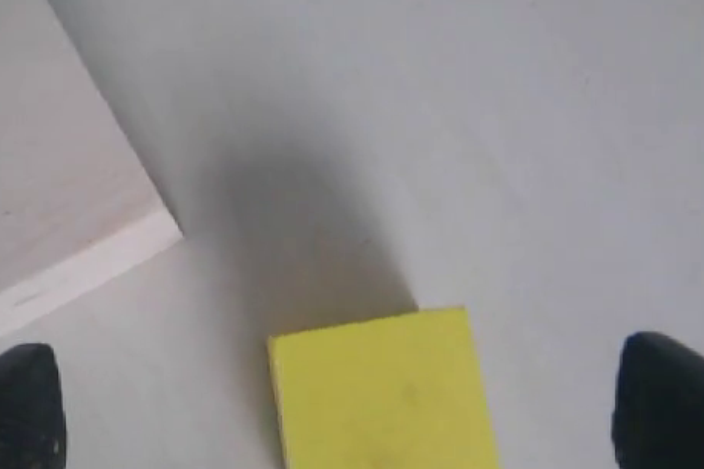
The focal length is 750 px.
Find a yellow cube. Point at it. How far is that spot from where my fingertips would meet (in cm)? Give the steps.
Where the fingertips would meet: pixel (339, 394), depth ~ 12.0 cm
Yellow cube: pixel (388, 443), depth ~ 21.6 cm
Ahead = object depth - fingertip depth = 21.6 - 12.0 = 9.6 cm
Right of the fingertips ~ 1.5 cm
Down from the fingertips ~ 4.1 cm
Total distance = sqrt(ahead**2 + right**2 + down**2) = sqrt(9.6**2 + 1.5**2 + 4.1**2) = 10.5 cm
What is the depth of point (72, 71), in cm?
21.0
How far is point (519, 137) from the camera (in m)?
0.306
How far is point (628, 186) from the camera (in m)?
0.307
